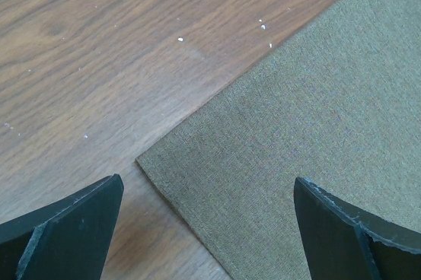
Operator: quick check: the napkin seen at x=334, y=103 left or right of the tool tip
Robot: right
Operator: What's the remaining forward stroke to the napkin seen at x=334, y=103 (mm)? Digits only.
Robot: 133
